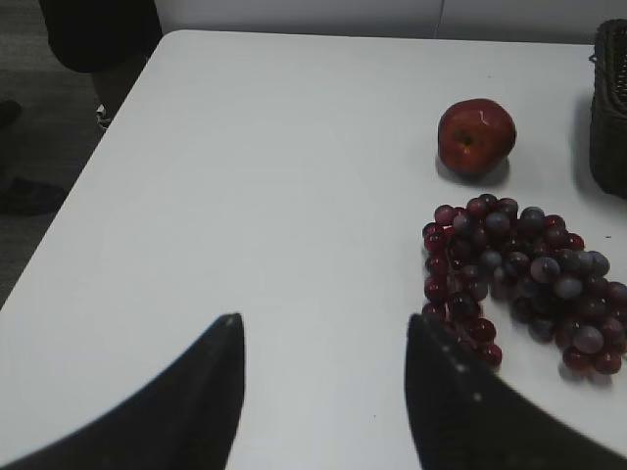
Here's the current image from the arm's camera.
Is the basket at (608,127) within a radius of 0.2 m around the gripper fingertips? Nope
